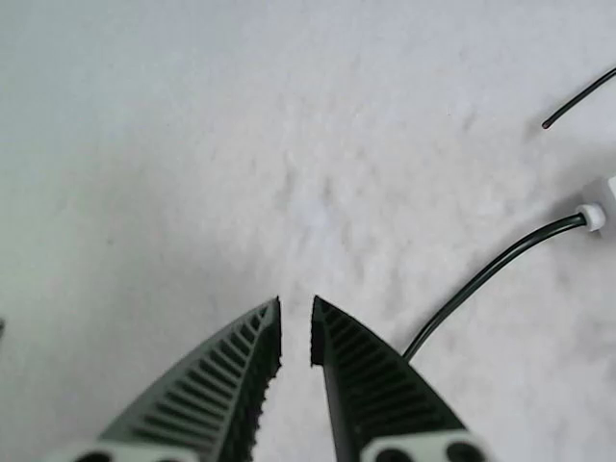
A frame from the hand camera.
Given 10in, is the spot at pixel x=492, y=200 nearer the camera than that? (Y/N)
Y
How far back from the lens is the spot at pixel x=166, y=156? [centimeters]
About 23.2cm from the camera.
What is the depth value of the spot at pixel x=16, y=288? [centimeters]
The depth is 22.0cm.
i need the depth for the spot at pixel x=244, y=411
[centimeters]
8.9cm.
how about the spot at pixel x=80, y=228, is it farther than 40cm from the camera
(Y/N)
N
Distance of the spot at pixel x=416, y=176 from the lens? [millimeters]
207mm.
